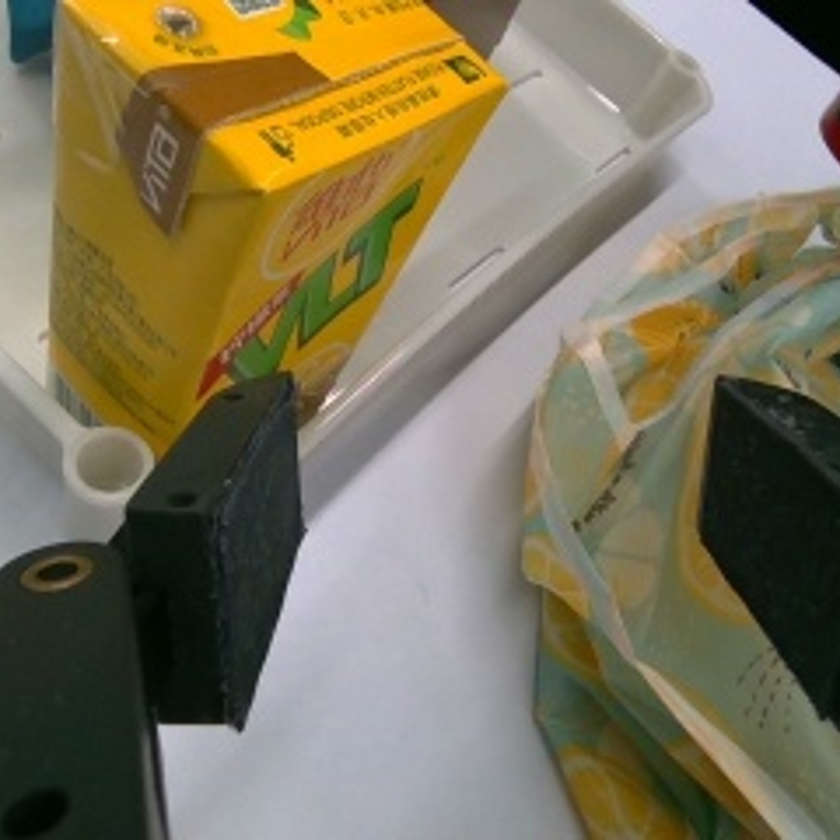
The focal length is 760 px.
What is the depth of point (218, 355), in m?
0.133
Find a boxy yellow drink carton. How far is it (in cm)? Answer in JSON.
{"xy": [271, 120], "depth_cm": 10.7}
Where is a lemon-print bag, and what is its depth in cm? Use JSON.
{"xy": [666, 694], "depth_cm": 16.1}
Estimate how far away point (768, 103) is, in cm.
43.8
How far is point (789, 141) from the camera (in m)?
0.424
